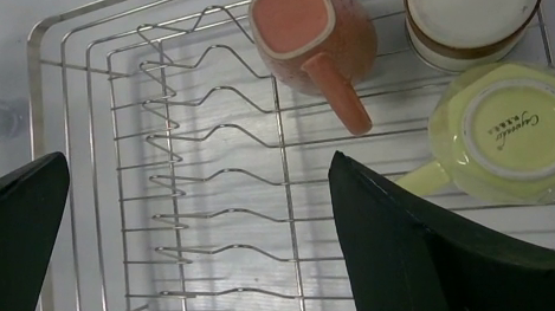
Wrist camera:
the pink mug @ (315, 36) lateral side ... right
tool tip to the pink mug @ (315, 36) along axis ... 12.4cm
